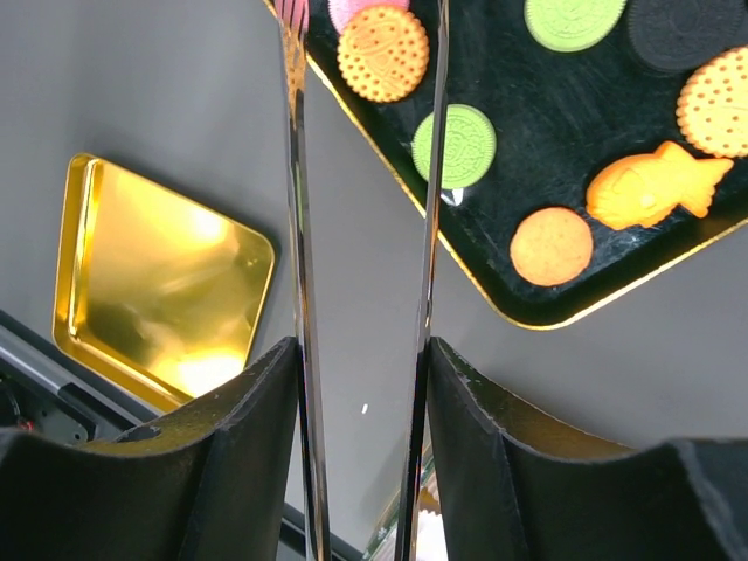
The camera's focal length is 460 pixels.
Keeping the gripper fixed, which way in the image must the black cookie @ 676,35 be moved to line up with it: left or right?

Left

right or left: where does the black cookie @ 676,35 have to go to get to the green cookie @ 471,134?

Left

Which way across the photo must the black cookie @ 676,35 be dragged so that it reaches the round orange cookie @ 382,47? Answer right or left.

Left

